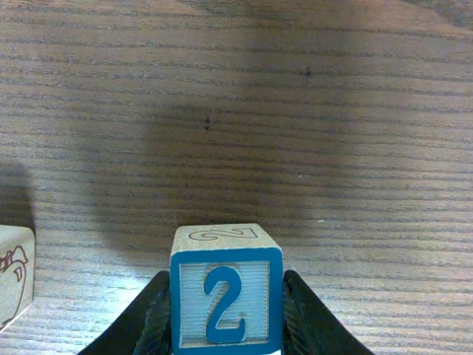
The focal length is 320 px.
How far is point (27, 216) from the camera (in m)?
0.111
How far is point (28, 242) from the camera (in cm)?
10.8
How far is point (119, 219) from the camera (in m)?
0.113
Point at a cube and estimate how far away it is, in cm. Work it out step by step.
Pixel: (226, 255)
Edges: (170, 289), (281, 289)
Apparent size = 281 - 170 = 111 px
Physical size ≈ 2.8 cm
Depth = focal length · physical size / apparent size = 320 · 2.8 / 111 = 8.1 cm
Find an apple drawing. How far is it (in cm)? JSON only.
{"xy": [3, 281], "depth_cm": 9.6}
